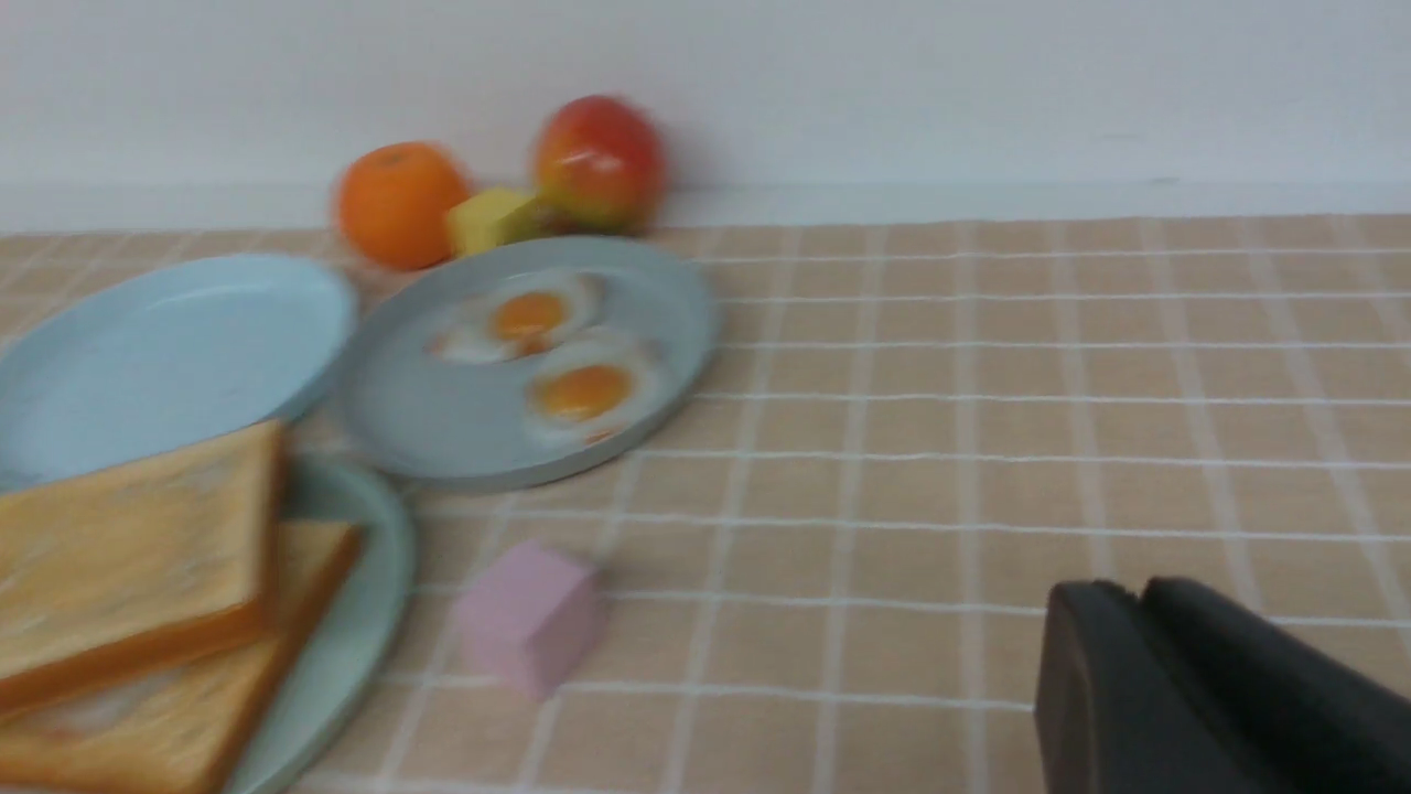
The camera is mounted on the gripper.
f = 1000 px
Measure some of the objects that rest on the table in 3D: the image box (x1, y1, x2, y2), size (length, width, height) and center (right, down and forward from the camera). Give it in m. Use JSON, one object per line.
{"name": "pink block", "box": [453, 540, 605, 699], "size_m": [0.039, 0.035, 0.034], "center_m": [-0.060, 0.081, 0.350]}

